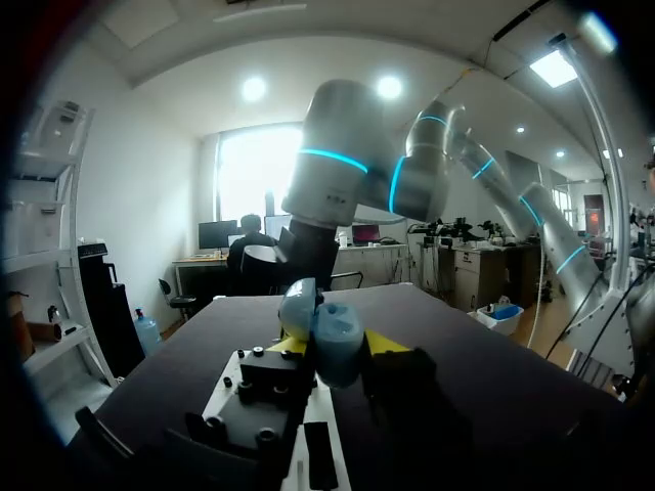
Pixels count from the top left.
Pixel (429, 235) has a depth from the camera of 226.0 cm.
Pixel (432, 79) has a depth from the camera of 165.1 cm.
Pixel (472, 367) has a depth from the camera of 23.7 cm.
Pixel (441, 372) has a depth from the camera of 24.5 cm.
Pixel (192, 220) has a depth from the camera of 250.4 cm.
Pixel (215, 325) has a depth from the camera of 43.5 cm.
